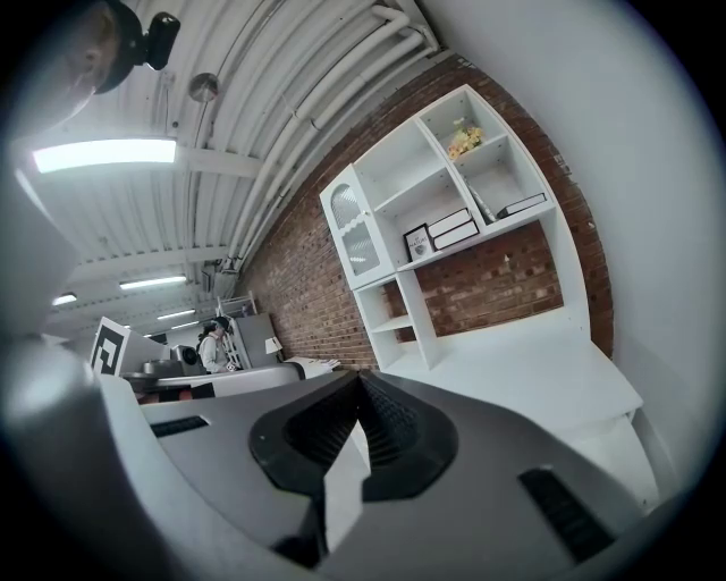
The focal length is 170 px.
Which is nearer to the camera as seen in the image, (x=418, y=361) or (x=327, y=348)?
(x=418, y=361)

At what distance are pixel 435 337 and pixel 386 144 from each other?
1.077 m

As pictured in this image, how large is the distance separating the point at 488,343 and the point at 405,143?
113.4 centimetres

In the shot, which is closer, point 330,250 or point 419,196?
point 419,196

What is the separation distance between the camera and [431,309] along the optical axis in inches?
39.84

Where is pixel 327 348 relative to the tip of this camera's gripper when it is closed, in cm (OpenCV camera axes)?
(-36.8, 59.8, 163.4)

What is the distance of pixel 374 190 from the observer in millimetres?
919

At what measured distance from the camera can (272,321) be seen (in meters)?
2.542

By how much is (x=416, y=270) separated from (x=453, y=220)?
483 millimetres

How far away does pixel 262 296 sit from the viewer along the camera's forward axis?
265.7cm

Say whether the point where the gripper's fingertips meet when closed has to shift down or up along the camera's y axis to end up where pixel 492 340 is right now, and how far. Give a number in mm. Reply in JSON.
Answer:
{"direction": "down", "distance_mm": 220}

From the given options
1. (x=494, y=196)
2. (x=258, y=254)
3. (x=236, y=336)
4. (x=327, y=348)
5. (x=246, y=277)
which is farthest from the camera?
(x=246, y=277)

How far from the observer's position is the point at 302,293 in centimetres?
186.8

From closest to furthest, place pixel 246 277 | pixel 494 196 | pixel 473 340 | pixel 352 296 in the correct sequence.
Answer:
pixel 494 196, pixel 473 340, pixel 352 296, pixel 246 277

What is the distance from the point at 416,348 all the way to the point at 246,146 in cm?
229.4

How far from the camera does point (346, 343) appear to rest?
1547mm

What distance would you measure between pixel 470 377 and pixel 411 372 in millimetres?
299

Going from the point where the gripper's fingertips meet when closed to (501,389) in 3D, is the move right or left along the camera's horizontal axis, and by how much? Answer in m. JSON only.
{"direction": "right", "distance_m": 0.471}

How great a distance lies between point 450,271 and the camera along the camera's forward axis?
0.909 metres

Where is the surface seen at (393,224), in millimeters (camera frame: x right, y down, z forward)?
(175, -366, 938)

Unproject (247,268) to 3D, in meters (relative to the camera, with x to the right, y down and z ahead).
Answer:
(-2.255, -0.383, 2.985)

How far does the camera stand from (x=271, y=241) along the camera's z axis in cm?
218.2

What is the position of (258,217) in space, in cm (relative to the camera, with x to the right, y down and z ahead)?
(-127.6, -86.3, 181.3)

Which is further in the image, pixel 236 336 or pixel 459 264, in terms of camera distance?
pixel 236 336

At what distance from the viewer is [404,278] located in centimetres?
82.8

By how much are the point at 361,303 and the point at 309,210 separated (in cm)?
121.8

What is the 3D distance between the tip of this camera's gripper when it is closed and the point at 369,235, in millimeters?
797
